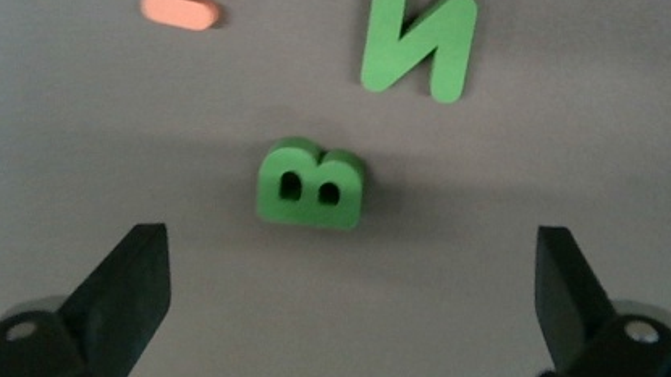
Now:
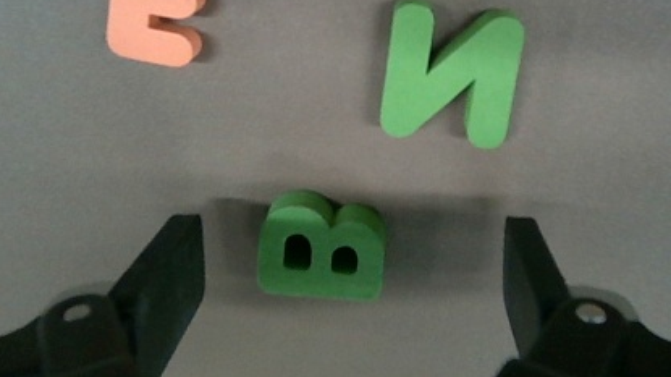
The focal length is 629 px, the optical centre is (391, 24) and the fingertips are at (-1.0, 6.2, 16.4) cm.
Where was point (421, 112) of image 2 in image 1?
[394, 72]
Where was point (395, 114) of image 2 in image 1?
[373, 73]
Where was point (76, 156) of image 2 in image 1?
[111, 103]
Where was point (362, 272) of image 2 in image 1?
[343, 205]
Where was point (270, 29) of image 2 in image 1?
[274, 3]
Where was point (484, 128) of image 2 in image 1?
[444, 86]
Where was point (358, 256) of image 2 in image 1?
[340, 191]
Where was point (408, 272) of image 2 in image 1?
[381, 208]
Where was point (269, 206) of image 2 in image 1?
[268, 148]
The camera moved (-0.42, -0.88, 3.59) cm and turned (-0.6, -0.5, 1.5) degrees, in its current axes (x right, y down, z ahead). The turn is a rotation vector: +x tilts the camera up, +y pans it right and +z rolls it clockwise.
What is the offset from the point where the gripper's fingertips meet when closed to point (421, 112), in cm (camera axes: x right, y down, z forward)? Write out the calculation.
Match in image 1: (394, 72)
Lens distortion: small
With the camera's turn undone = (394, 72) rotated by (0.6, 0.5, -1.5) degrees = (401, 65)
Shift in y = 65 − 112 = -47 px
Pixels from centre = 65 − 24 = 41 px
Depth = (focal length × move down − pixels from centre × move ahead) ÷ shift = (629 × (-0.88) − 41 × 3.59) ÷ (-47) = (-553.52 − 147.19) ÷ (-47) = -700.71 ÷ (-47) = 14.9 cm
Right of the camera = (x − centre x) × depth ÷ focal length = (421 − 391) × 14.9 ÷ 629 = 0.7 cm
Down from the camera = (y − centre y) × depth ÷ focal length = (112 − 24) × 14.9 ÷ 629 = 2.1 cm
Offset = (right, down, depth) − fingertips = (0.7, 2.1, 14.9) − (-1.0, 6.2, 16.4) = (1.7, -4.1, -1.5) cm
If I closed now, would that point be between the fingertips? no
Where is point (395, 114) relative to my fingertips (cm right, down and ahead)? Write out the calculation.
Match in image 1: (373, 73)
Lens distortion: small
With the camera's turn undone = (373, 73) rotated by (0.6, 0.5, -1.5) degrees = (380, 67)
Shift in y = 67 − 114 = -47 px
Pixels from centre = 67 − 24 = 43 px
Depth = (focal length × move down − pixels from centre × move ahead) ÷ shift = (629 × (-0.88) − 43 × 3.59) ÷ (-47) = (-553.52 − 154.37) ÷ (-47) = -707.89 ÷ (-47) = 15.1 cm
Right of the camera = (x − centre x) × depth ÷ focal length = (395 − 391) × 15.1 ÷ 629 = 0.1 cm
Down from the camera = (y − centre y) × depth ÷ focal length = (114 − 24) × 15.1 ÷ 629 = 2.2 cm
Offset = (right, down, depth) − fingertips = (0.1, 2.2, 15.1) − (-1.0, 6.2, 16.4) = (1.1, -4.0, -1.3) cm
If I closed now, would that point be between the fingertips? no
